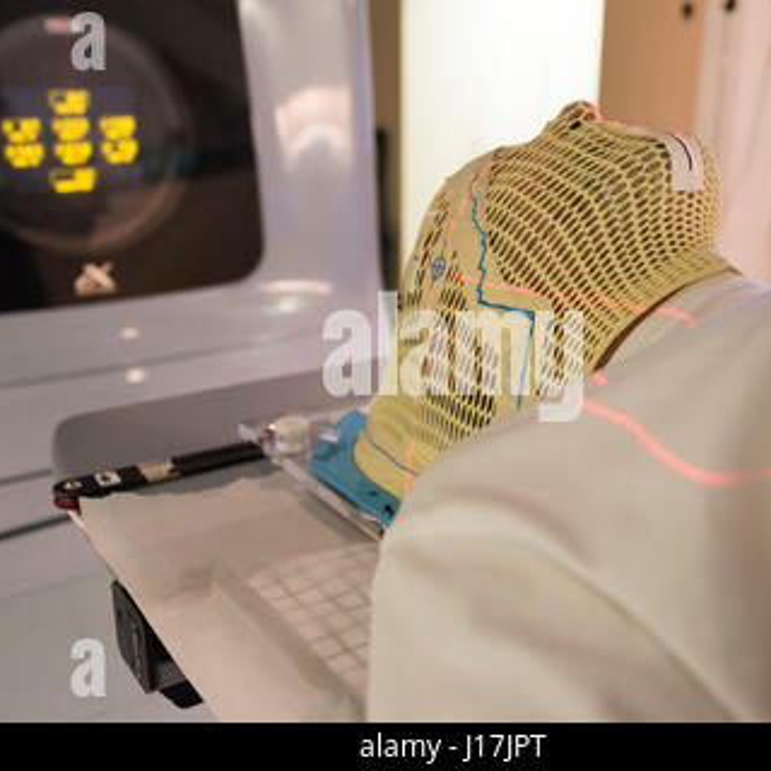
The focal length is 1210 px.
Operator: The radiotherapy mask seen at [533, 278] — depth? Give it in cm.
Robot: About 70.6 centimetres.
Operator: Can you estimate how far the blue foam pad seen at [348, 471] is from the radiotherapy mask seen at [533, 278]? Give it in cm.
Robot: About 20.3 centimetres.
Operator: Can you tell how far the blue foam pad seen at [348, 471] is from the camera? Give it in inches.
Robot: About 32.2 inches.
